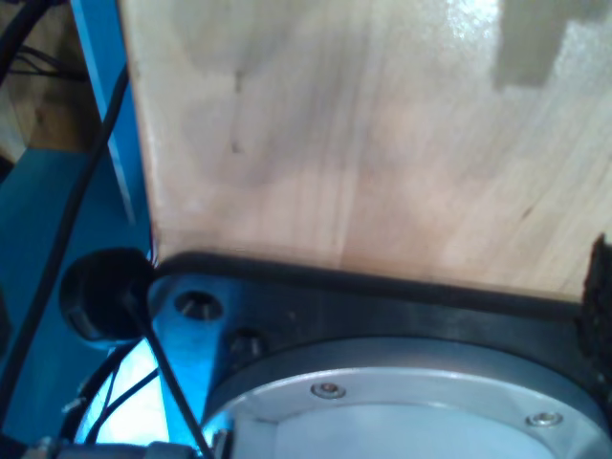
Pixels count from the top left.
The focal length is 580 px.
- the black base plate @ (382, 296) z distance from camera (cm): 12.3
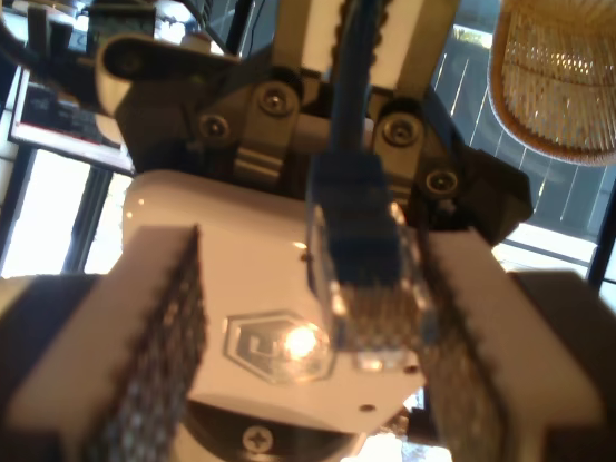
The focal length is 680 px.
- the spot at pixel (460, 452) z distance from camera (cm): 8.4
